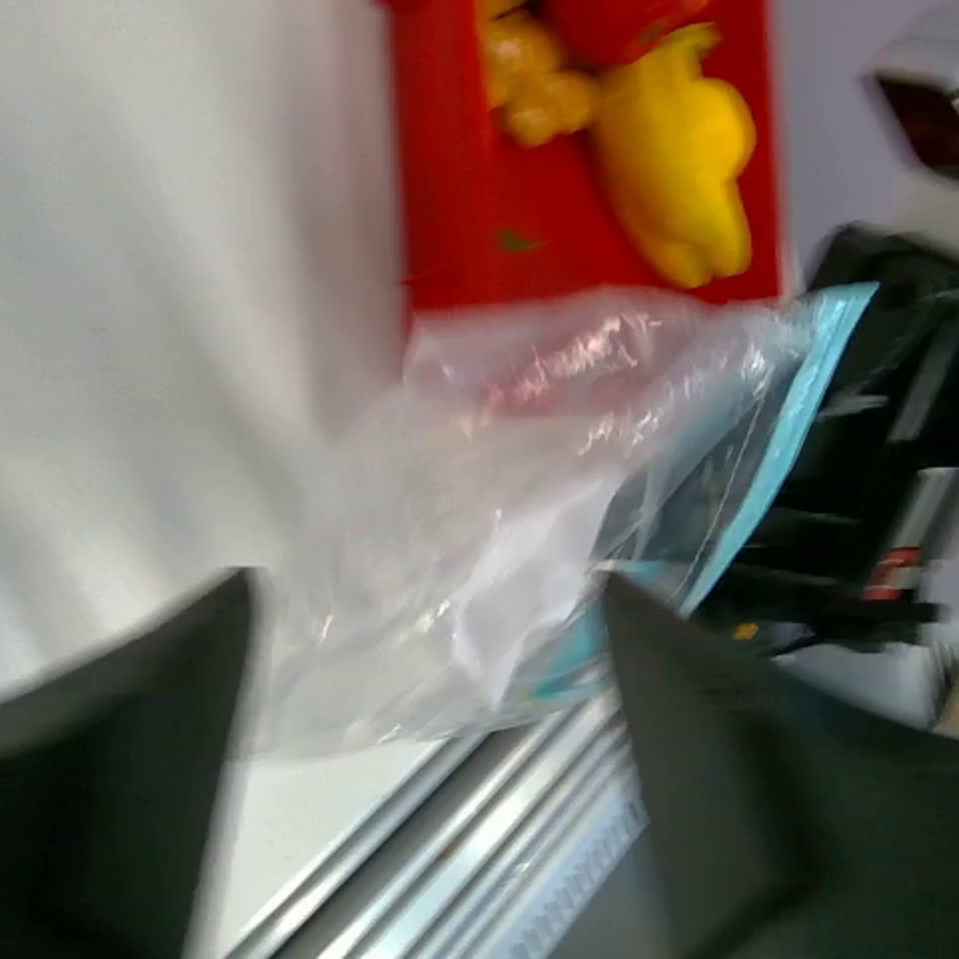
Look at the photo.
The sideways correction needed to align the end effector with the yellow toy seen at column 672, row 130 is 137 mm right.
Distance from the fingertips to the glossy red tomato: 388 mm.
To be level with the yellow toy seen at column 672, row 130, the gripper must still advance 382 mm.
